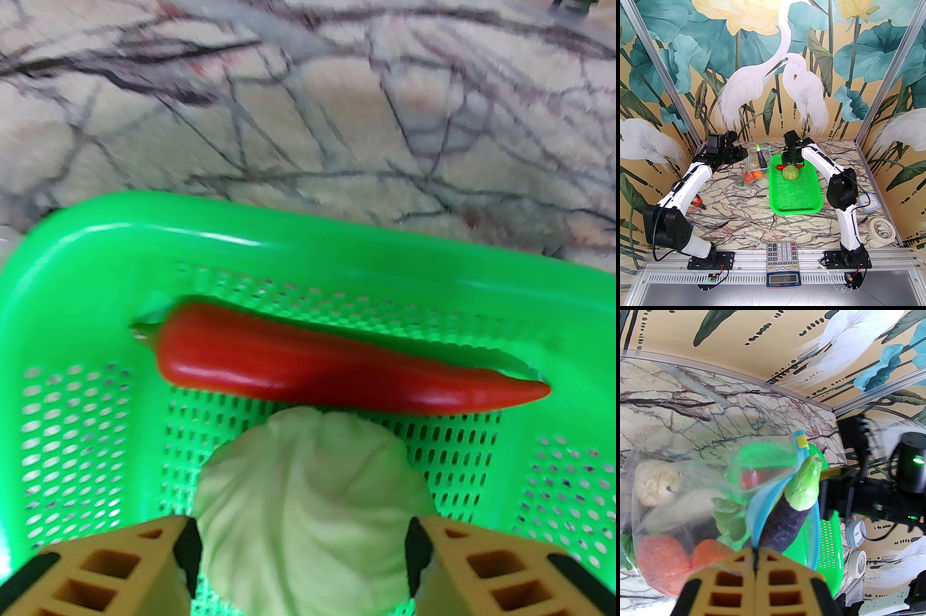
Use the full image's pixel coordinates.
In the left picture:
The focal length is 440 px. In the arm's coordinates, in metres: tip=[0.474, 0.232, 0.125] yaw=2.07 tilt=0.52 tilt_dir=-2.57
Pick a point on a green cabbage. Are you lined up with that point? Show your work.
Green cabbage: at (309, 502)
Where the gripper would land: (320, 430)
Error right in the picture ≈ -0.003 m
Error up in the picture ≈ -0.019 m
Picture right, in the arm's axes = (cos(yaw), sin(yaw)) = (cos(2.07), sin(2.07)) = (-0.479, 0.878)
Picture up, in the arm's axes = (-sin(yaw), cos(yaw)) = (-0.878, -0.479)
Move = error right * picture right + error up * picture up = -0.003 * (-0.479, 0.878) + (-0.019) * (-0.878, -0.479) = (0.018, 0.006) m
Target = tip + move = (0.474, 0.232) + (0.018, 0.006) = (0.492, 0.238) m
Length of the move = sqrt(0.018^2 + 0.006^2) = 0.019 m
Lined up (within 0.02 m)? 0.019 < 0.02, so yes
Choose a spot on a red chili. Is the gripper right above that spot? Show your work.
Red chili: at (321, 372)
Where the gripper would land: (320, 430)
Error right in the picture ≈ 0.000 m
Error up in the picture ≈ 0.017 m
Picture right, in the arm's axes = (cos(yaw), sin(yaw)) = (cos(2.07), sin(2.07)) = (-0.479, 0.878)
Picture up, in the arm's axes = (-sin(yaw), cos(yaw)) = (-0.878, -0.479)
Move = error right * picture right + error up * picture up = 0.000 * (-0.479, 0.878) + 0.017 * (-0.878, -0.479) = (-0.015, -0.008) m
Target = tip + move = (0.474, 0.232) + (-0.015, -0.008) = (0.459, 0.224) m
Length of the move = sqrt((-0.015)^2 + (-0.008)^2) = 0.017 m
Lined up (within 0.02 m)? 0.017 < 0.02, so yes
